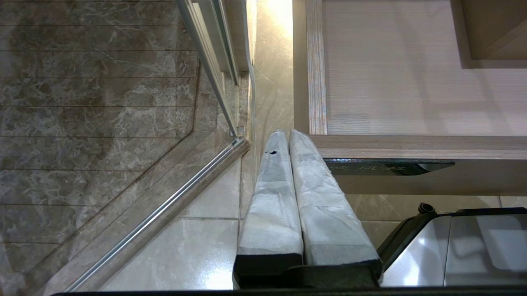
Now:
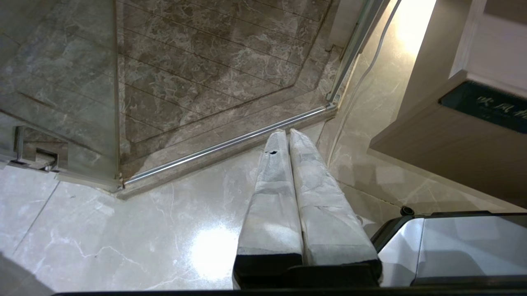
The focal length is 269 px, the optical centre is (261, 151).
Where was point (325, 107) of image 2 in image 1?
[232, 145]
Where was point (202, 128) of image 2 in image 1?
[106, 220]
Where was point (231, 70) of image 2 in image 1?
[116, 140]
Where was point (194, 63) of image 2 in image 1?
[72, 147]
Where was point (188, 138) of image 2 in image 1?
[93, 238]
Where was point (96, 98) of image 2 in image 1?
out of view
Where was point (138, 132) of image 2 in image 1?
[27, 257]
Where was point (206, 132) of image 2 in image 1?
[110, 225]
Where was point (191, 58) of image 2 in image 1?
[65, 143]
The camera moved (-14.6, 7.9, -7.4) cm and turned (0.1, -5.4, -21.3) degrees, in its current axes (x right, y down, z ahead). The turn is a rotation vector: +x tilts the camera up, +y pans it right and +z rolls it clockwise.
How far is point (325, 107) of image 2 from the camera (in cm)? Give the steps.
In image 1: (232, 145)
Lens distortion: small
With the camera's turn undone = (232, 145) rotated by (-0.1, 5.4, 21.3) degrees = (261, 140)
Disparity in x = 261 − 325 = -64 px
Pixels from centre = 261 − 261 = 0 px
Depth = (focal length × move right − pixels from centre × move ahead) ÷ disparity = (269 × (-14.6) − 0 × (-7.4)) ÷ (-64) = (-3927.4 − 0) ÷ (-64) = -3927.4 ÷ (-64) = 61.4 cm
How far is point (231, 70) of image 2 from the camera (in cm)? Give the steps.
In image 1: (116, 140)
Lens distortion: small
With the camera's turn undone = (116, 140) rotated by (-0.1, 5.4, 21.3) degrees = (160, 96)
Disparity in x = 160 − 231 = -71 px
Pixels from centre = 160 − 261 = -101 px
Depth = (focal length × move right − pixels from centre × move ahead) ÷ disparity = (269 × (-14.6) − (-101) × (-7.4)) ÷ (-71) = (-3927.4 − 747.4) ÷ (-71) = -4674.8 ÷ (-71) = 65.8 cm
